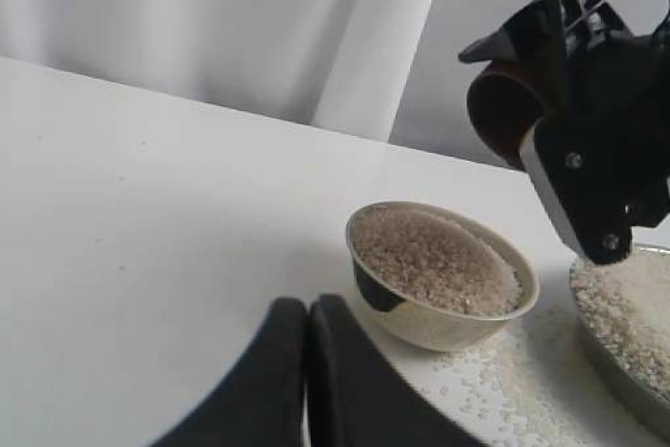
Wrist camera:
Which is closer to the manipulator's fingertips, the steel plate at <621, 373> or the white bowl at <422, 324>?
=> The white bowl.
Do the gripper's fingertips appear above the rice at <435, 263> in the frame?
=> No.
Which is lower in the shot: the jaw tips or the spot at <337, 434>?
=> The spot at <337, 434>.
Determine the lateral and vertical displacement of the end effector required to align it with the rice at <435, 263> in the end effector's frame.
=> Right by 8.8cm, then down by 12.2cm.
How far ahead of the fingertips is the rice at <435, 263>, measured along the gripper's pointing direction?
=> Roughly 28.9cm.
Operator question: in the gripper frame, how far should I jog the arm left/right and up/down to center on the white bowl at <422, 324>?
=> Right by 6.8cm, then down by 12.9cm.
